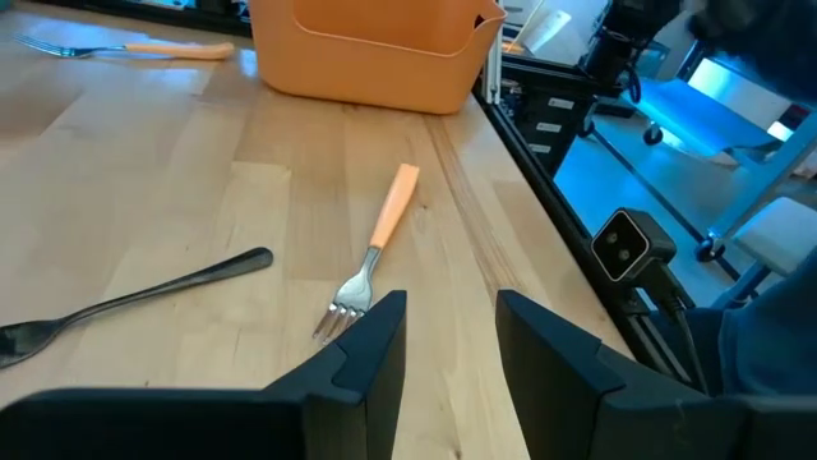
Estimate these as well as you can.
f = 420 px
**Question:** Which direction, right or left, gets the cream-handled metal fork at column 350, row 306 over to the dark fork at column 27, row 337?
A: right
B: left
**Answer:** B

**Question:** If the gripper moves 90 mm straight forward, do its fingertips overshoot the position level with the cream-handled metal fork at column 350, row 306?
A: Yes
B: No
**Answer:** B

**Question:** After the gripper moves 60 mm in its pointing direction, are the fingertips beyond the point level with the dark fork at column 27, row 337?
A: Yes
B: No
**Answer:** B

